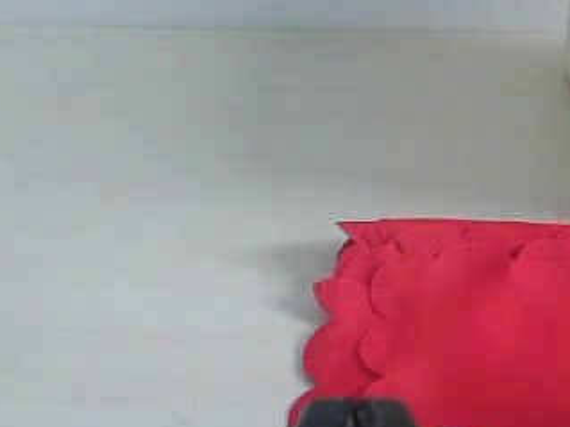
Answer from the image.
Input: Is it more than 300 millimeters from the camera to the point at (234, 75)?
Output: yes
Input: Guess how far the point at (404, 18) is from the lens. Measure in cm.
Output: 67.1 centimeters or so.
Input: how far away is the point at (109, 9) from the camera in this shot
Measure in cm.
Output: The point at (109, 9) sits about 69.2 centimeters away.
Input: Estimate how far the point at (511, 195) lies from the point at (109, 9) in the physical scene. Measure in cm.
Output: Approximately 36.4 centimeters.
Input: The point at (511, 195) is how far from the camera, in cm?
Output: Around 48.1 centimeters.
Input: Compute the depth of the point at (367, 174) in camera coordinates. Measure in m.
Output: Maybe 0.506 meters.
